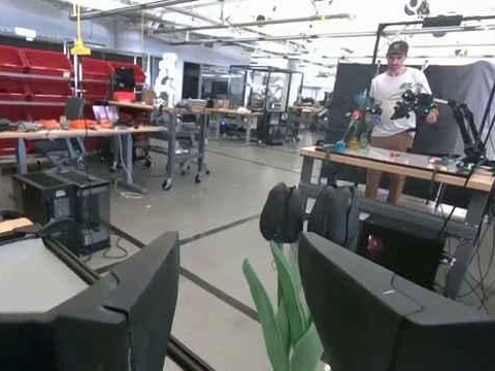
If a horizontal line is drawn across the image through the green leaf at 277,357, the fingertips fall above it.
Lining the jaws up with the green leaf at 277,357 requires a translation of 3.9 cm to the right and 14.7 cm down.
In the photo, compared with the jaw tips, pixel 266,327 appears lower.
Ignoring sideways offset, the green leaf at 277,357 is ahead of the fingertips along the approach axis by 8.9 cm.
